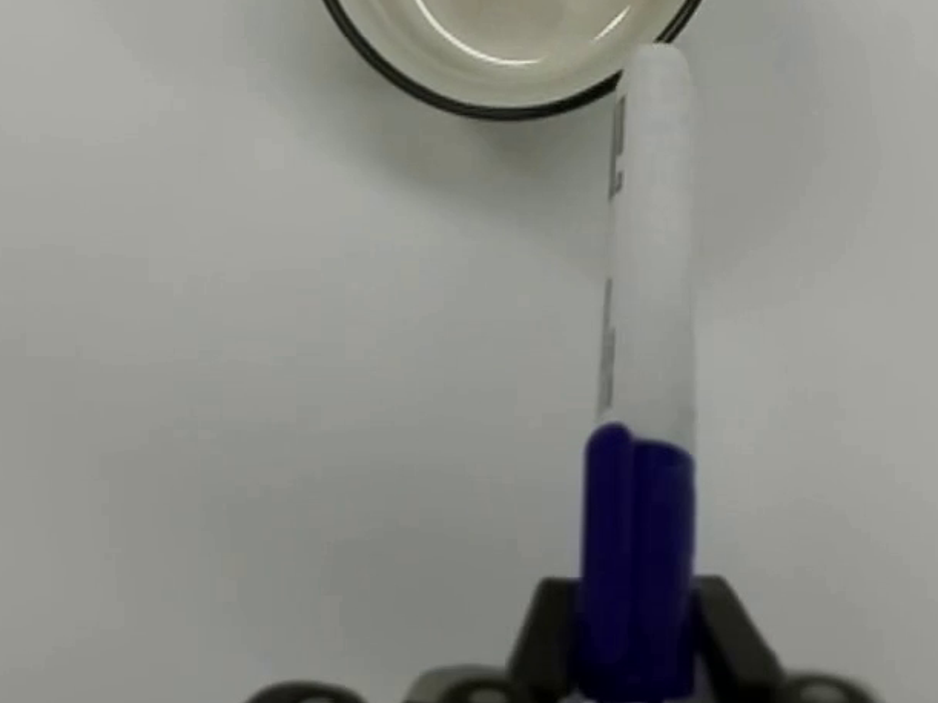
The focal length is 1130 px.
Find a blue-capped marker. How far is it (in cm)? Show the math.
Location: (634, 590)
Endpoints: (599, 376), (692, 377)
Span in pixels = √((692 − 599)² + (377 − 376)²) = 93 px
Actual span ≈ 1.4 cm
Distance from the camera = focal length × actual span ÷ span in pixels = 1130 × 1.4 ÷ 93 = 17.0 cm
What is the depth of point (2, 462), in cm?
40.1
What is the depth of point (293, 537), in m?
0.398
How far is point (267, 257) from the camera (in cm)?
36.5
